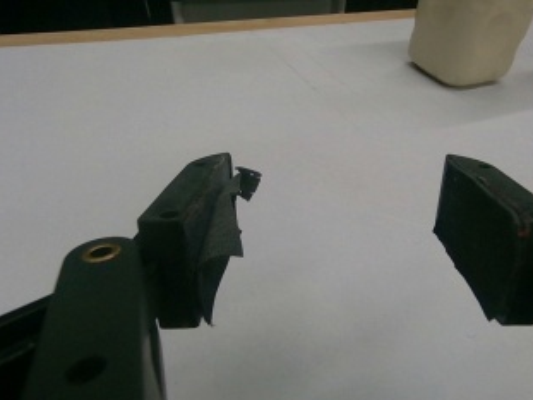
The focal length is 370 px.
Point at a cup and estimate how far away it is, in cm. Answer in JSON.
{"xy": [472, 40], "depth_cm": 31.0}
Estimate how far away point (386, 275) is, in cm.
18.0
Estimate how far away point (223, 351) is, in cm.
14.4
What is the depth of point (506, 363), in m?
0.152
